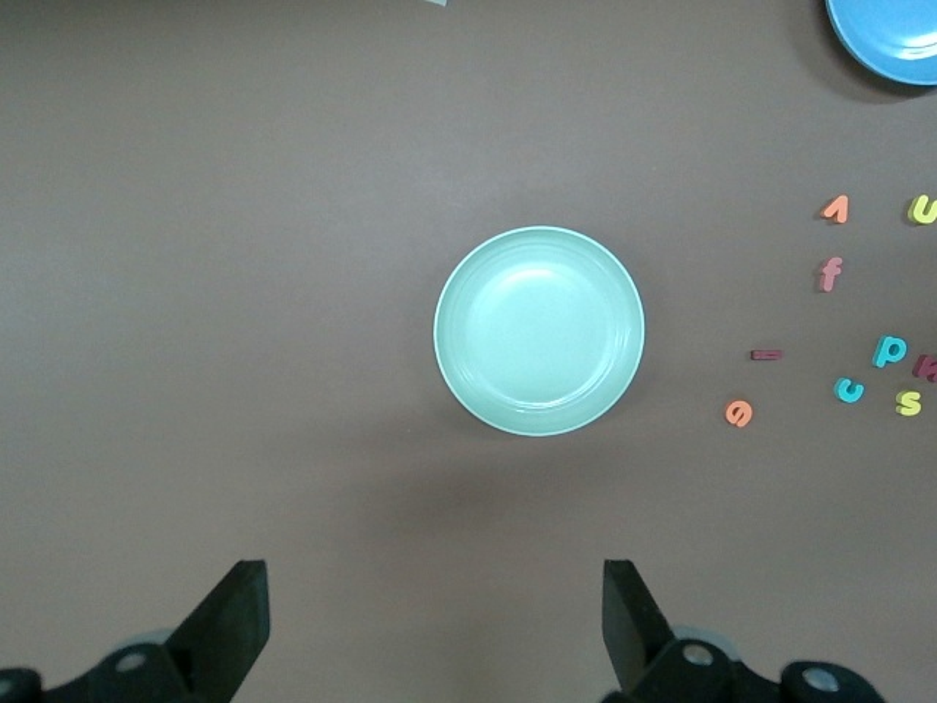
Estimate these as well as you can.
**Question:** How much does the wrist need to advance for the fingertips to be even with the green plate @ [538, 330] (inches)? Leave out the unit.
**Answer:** 15.4

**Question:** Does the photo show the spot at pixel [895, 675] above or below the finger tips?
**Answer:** below

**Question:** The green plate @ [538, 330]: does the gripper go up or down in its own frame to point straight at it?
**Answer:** up

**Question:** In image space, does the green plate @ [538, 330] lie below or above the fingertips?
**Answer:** above

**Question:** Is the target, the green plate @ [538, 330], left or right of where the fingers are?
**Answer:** right

